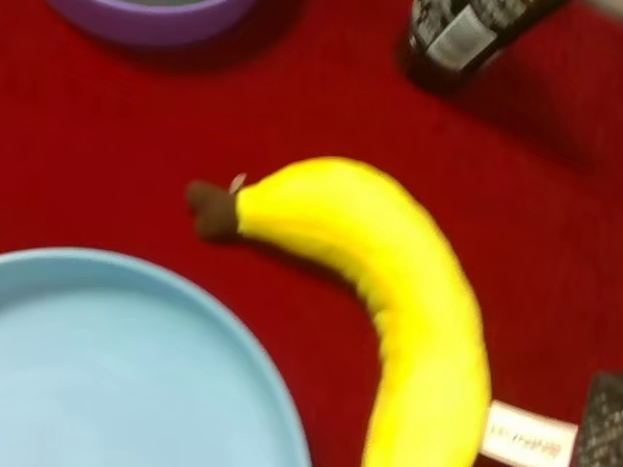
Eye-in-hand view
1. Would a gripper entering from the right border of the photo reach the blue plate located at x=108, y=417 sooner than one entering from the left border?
no
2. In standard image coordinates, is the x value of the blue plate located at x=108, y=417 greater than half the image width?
no
